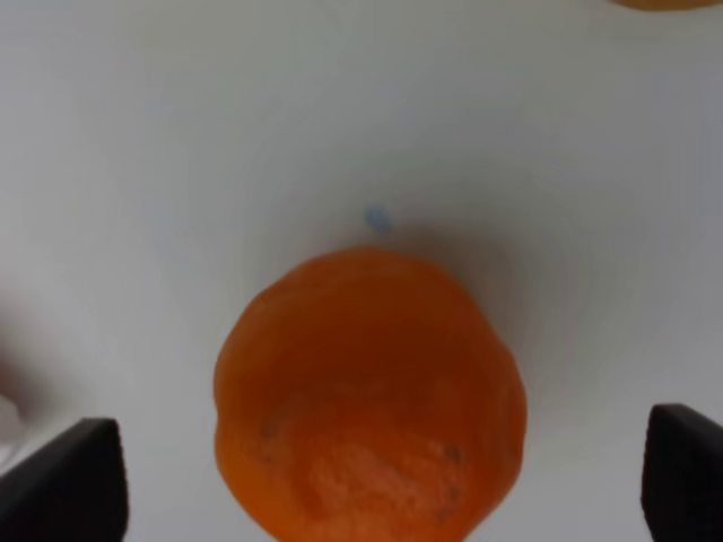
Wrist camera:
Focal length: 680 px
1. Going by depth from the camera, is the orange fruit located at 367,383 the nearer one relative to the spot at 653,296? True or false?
true
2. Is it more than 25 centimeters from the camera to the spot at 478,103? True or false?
false
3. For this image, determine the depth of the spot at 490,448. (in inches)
It's 5.9 inches away.
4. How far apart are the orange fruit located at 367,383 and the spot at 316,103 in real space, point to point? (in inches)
Around 3.3 inches, point to point.
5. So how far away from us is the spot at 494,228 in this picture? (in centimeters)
Its depth is about 19.1 centimeters.
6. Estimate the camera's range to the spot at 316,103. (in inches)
It's 7.4 inches away.
